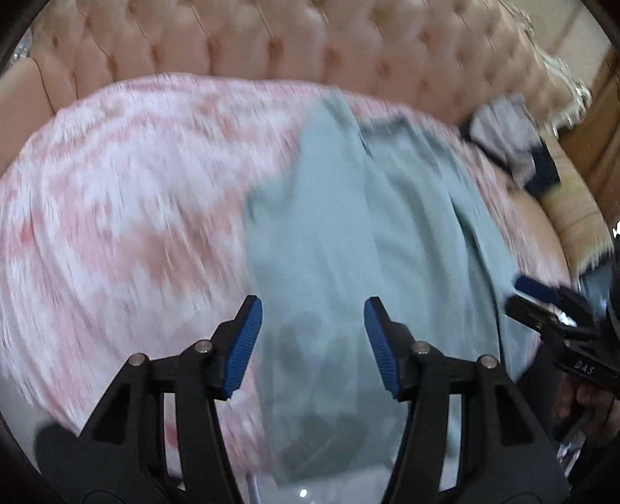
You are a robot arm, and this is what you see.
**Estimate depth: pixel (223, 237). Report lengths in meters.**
0.210 meters

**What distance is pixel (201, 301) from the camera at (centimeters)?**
18.0 centimeters

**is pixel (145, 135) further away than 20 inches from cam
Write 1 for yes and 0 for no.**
0

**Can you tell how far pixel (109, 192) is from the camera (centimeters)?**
20.0 centimeters

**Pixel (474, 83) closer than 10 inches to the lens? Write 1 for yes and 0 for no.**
0

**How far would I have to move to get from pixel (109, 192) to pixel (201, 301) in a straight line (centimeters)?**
18.2 centimeters

